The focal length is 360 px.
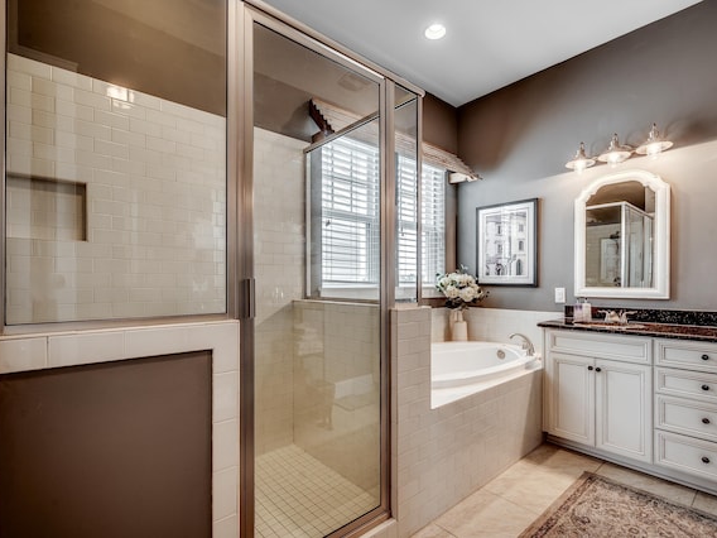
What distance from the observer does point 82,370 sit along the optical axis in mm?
995

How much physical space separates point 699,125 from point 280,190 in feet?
9.23

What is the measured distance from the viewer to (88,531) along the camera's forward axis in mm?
1011

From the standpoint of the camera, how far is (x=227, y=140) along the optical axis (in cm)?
125

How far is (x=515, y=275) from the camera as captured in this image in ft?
10.8

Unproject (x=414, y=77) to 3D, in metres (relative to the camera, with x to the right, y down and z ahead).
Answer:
(0.51, -1.72, 3.24)

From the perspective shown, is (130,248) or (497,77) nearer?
(130,248)

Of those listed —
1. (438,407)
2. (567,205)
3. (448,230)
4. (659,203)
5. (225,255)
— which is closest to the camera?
(225,255)

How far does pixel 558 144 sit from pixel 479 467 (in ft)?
8.61

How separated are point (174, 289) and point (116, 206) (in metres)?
0.38

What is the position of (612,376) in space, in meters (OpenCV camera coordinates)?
(1.66, 0.71, 2.33)

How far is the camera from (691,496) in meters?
2.01

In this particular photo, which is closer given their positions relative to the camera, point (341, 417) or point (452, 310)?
point (341, 417)

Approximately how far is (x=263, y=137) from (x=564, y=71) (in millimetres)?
2779

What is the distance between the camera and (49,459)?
0.96 metres

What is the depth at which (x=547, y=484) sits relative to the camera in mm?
2167

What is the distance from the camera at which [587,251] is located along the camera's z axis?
2874mm

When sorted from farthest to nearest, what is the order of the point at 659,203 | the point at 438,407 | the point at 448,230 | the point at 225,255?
the point at 448,230
the point at 659,203
the point at 438,407
the point at 225,255

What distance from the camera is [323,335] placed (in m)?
2.22

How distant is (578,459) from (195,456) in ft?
8.30

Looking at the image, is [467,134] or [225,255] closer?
[225,255]

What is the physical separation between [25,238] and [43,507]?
2.31 feet

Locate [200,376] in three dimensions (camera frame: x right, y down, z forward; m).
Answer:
(-0.50, 0.34, 1.16)
